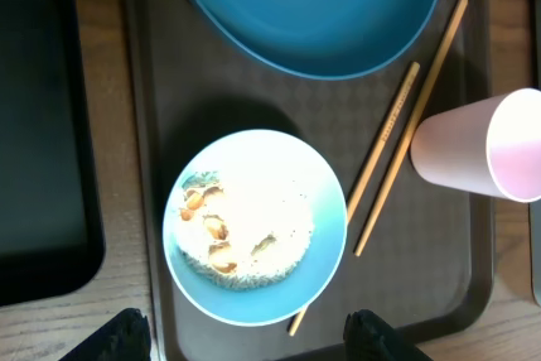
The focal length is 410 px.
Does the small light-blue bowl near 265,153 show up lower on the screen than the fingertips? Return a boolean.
False

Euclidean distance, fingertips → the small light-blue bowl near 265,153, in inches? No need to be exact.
7 inches

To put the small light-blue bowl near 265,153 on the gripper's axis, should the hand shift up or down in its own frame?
Down

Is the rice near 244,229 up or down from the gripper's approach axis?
Down

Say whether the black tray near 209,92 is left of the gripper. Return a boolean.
True

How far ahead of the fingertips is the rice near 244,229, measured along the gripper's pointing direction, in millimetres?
169 millimetres

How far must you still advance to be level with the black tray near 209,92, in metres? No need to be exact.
0.21 metres

